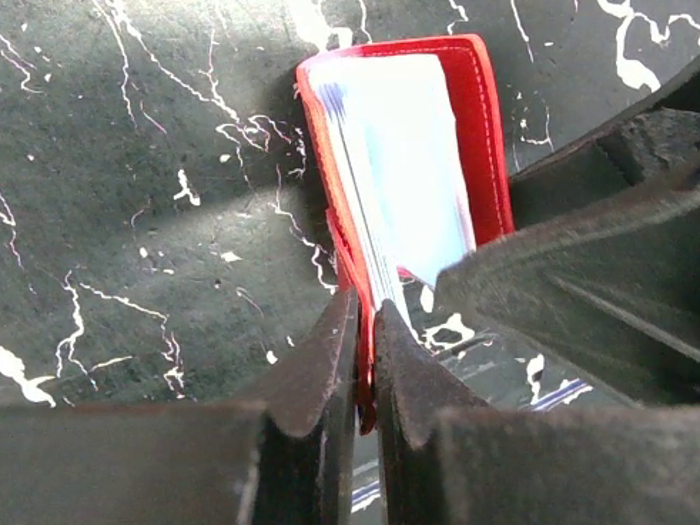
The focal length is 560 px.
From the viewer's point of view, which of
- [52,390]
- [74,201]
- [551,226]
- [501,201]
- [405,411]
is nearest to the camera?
[405,411]

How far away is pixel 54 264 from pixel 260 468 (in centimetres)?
21.1

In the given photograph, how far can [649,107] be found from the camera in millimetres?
162

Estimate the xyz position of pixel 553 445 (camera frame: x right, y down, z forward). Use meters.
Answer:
(0.012, 0.011, 0.032)

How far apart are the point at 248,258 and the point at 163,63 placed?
0.279 feet

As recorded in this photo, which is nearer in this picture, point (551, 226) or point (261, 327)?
point (551, 226)

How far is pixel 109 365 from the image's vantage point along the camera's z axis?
24.4cm

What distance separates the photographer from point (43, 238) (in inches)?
8.45

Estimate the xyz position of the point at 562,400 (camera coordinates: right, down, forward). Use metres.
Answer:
(0.130, 0.084, 0.340)

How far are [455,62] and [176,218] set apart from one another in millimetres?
125

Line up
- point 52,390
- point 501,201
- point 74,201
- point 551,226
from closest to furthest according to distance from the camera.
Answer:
point 551,226 → point 501,201 → point 74,201 → point 52,390

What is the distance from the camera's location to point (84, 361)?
0.788ft

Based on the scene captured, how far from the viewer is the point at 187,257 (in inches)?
9.22

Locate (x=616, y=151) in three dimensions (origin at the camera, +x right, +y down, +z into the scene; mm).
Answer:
(85, -35, 172)

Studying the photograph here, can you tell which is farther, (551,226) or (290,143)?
(290,143)

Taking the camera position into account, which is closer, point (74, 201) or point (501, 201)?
point (501, 201)

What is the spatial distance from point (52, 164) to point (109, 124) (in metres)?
0.025

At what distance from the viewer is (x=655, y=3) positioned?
0.814 feet

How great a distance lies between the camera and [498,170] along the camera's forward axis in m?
0.181

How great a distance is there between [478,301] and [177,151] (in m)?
0.130

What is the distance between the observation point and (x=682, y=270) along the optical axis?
0.400 ft

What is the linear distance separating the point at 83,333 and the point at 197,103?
106mm

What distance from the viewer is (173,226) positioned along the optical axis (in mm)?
227
